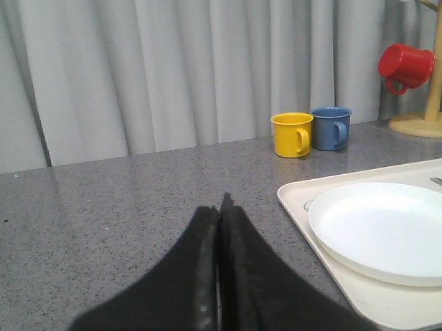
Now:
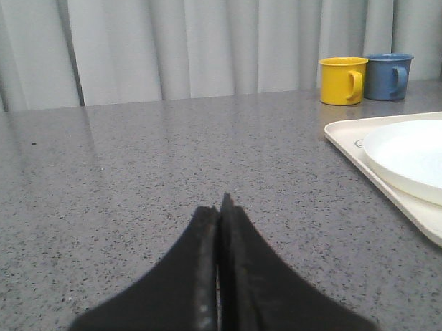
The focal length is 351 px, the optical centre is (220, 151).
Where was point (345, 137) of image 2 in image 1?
[295, 200]
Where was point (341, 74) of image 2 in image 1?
[291, 132]
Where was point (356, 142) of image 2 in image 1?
[305, 205]
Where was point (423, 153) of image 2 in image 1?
[360, 216]
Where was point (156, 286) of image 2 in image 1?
on the gripper
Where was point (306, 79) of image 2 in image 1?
[261, 128]
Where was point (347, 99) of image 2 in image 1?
[297, 153]
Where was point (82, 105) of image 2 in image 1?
[49, 166]
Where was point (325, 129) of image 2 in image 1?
[277, 192]
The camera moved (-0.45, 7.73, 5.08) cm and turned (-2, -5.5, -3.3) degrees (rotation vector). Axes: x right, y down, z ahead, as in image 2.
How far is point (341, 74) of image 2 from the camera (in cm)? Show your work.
In image 1: (291, 132)
Lens distortion: small
Corrected for the turn = (291, 132) rotated by (2, 5.5, 3.3) degrees = (328, 124)
Disparity in y = 124 - 74 = 50 px
Pixels from centre = 124 - 151 = -27 px
Depth = (focal length · move down - pixels from centre · move ahead) / disparity = (351 · 7.73 - (-27) · 5.08) / 50 = (2713.23 - (-137.16)) / 50 = 2850.39 / 50 = 57.0 cm
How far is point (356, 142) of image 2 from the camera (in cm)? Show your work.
In image 1: (305, 205)
Lens distortion: small
Corrected for the turn = (305, 205) rotated by (2, 5.5, 3.3) degrees = (338, 200)
Disparity in y = 200 - 142 = 58 px
Pixels from centre = 200 - 151 = 49 px
Depth = (focal length · move down - pixels from centre · move ahead) / disparity = (351 · 7.73 - 49 · 5.08) / 58 = (2713.23 - 248.92) / 58 = 2464.31 / 58 = 42.5 cm
